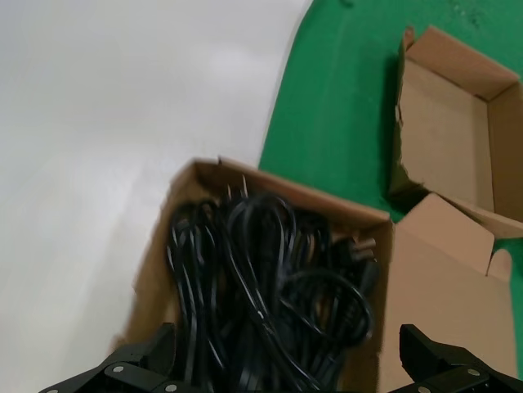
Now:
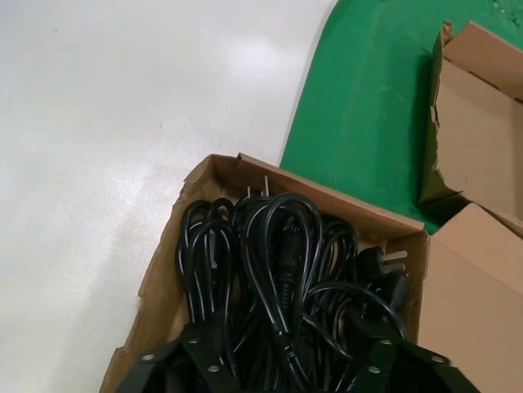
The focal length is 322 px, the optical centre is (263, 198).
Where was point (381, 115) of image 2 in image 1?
[351, 115]
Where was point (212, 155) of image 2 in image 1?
[194, 159]
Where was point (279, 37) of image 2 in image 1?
[254, 45]
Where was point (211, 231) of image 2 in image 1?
[196, 228]
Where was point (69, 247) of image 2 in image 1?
[66, 248]
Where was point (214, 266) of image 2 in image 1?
[201, 260]
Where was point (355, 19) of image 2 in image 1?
[324, 25]
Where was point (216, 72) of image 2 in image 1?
[196, 80]
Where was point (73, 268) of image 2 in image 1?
[71, 267]
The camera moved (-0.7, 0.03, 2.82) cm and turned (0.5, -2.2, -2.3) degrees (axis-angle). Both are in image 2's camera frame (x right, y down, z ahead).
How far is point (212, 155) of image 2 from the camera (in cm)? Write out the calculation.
Same point in image 1: (194, 159)
Lens distortion: small
Without the rotation = (194, 159) rotated by (-0.5, 2.2, 2.3) degrees = (208, 160)
Parallax in y = 160 - 155 = 5 px, too small to triangulate
Depth: about 26.2 cm
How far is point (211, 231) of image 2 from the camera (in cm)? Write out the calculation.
Same point in image 1: (196, 228)
Lens distortion: small
Without the rotation = (196, 228) rotated by (-0.5, 2.2, 2.3) degrees = (208, 228)
Parallax in x = 208 - 211 = -3 px, too small to triangulate
Depth: about 25.3 cm
